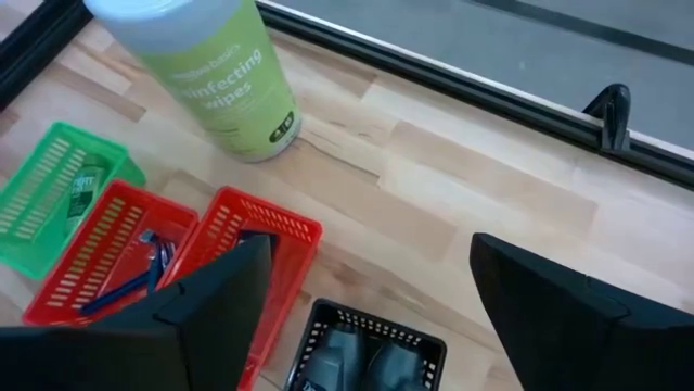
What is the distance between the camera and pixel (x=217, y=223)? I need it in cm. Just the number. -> 35.2
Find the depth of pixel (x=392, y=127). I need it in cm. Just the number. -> 41.0
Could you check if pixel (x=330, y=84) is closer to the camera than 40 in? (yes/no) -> Yes.
